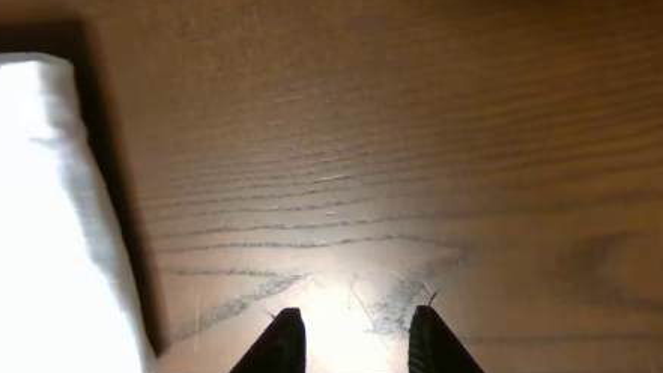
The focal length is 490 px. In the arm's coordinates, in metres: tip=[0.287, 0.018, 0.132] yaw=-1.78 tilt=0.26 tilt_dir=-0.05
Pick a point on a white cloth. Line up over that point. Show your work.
White cloth: pixel (12, 316)
Where the gripper would land: (371, 188)
Error right in the image ≈ -0.194 m
Error up in the image ≈ -0.076 m
Image right, in the arm's axes = (cos(yaw), sin(yaw)) = (cos(-1.78), sin(-1.78)) = (-0.208, -0.978)
Image up, in the arm's axes = (-sin(yaw), cos(yaw)) = (0.978, -0.208)
Move = error right × image right + error up × image up = -0.194 × (-0.208, -0.978) + (-0.076) × (0.978, -0.208) = (-0.034, 0.206) m
New position = tip + move = (0.287, 0.018) + (-0.034, 0.206) = (0.253, 0.224) m
Length of the move = √((-0.034)² + 0.206²) = 0.209 m
Already lined up (within 0.02 m)? 0.209 ≥ 0.02, so no
